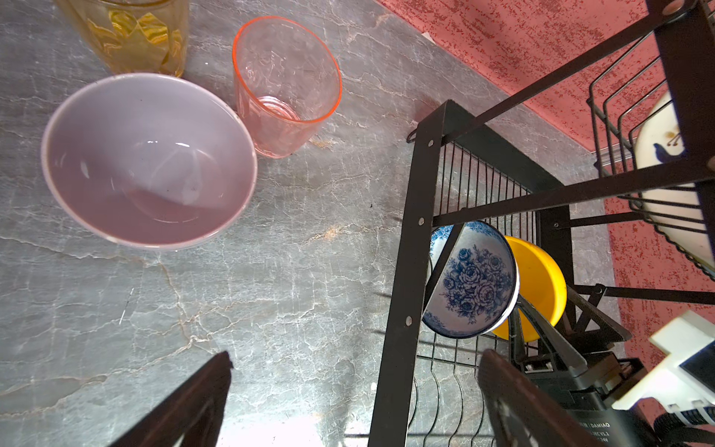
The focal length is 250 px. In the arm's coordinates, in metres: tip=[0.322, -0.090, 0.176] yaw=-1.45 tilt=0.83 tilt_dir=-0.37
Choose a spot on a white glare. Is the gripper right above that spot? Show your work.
White glare: pixel (271, 429)
Going straight down, the gripper lands at: (272, 320)
Gap right in the image ~ 0.006 m
Gap up in the image ~ -0.085 m
Image right, in the arm's axes = (cos(yaw), sin(yaw)) = (cos(-1.45), sin(-1.45)) = (0.121, -0.993)
Image up, in the arm's axes = (-sin(yaw), cos(yaw)) = (0.993, 0.121)
Move = gap right * image right + gap up * image up = 0.006 * (0.121, -0.993) + (-0.085) * (0.993, 0.121) = (-0.084, -0.016) m
Goal = tip + move = (0.322, -0.090) + (-0.084, -0.016) = (0.238, -0.106) m
Distance to move = sqrt((-0.084)**2 + (-0.016)**2) = 0.086 m
Lined up (within 0.02 m)? 0.086 >= 0.02, so no
